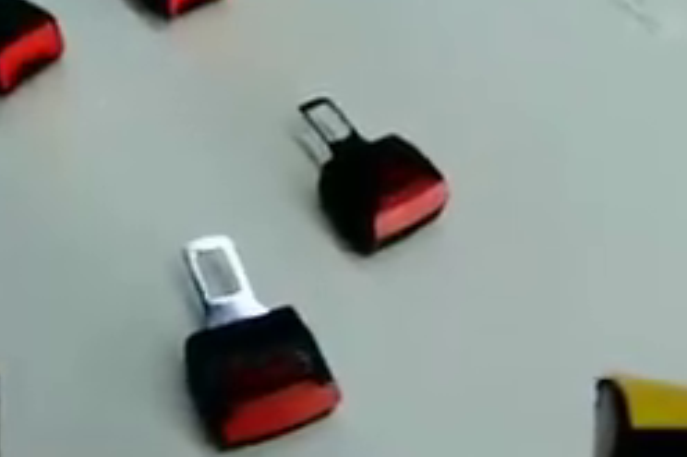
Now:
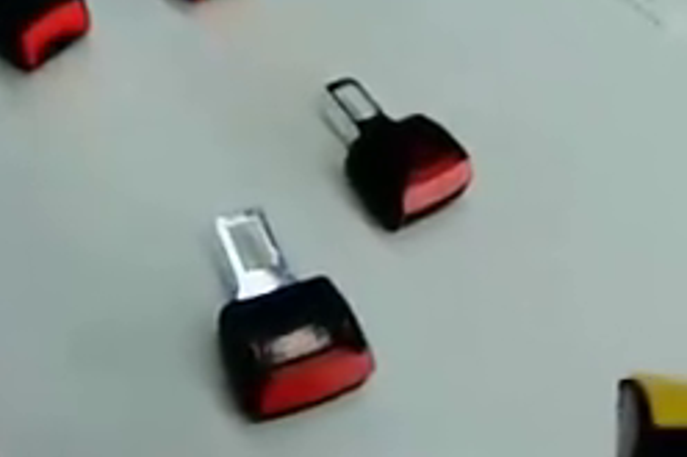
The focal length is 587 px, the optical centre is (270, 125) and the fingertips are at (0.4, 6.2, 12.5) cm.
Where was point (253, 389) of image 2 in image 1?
[219, 418]
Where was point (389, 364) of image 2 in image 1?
[356, 393]
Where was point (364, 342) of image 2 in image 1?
[329, 374]
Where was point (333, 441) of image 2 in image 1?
out of view
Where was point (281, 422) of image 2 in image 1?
[248, 450]
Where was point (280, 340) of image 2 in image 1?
[246, 370]
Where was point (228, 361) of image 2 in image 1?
[195, 390]
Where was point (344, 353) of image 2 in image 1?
[309, 385]
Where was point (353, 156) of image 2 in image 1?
[325, 179]
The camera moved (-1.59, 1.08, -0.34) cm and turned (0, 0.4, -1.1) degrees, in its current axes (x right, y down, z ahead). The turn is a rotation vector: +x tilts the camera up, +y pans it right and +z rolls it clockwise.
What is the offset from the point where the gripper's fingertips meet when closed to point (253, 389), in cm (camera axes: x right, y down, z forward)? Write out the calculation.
Match in image 1: (219, 418)
Lens distortion: too large to triangulate
Estimated depth ≈ 19.6 cm
Right of the camera ≈ -0.6 cm
Down from the camera ≈ 9.5 cm
From the fingertips = (right, down, depth) − fingertips = (-0.6, 9.5, 19.6) − (0.4, 6.2, 12.5) = (-1.0, 3.3, 7.1) cm
Between the fingers? no
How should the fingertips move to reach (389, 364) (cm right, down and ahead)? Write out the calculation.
Match in image 1: (356, 393)
Lens distortion: significant, but it mostly cancels in the depth
Corrected for the turn = (356, 393) rotated by (0, -0.4, 1.1) degrees = (347, 394)
Disparity in x = 347 − 389 = -42 px
Pixels from centre = 347 − 270 = 77 px
Depth = (focal length × move right − pixels from centre × move ahead) / disparity = (587 × (-1.59) − 77 × (-0.34)) / (-42) = (-933.33 − (-26.18)) / (-42) = -907.15 / (-42) = 21.6 cm
Right of the camera ≈ 4.7 cm
Down from the camera ≈ 9.5 cm
From the fingertips = (right, down, depth) − fingertips = (4.7, 9.5, 21.6) − (0.4, 6.2, 12.5) = (4.3, 3.3, 9.1) cm
Between the fingers? no
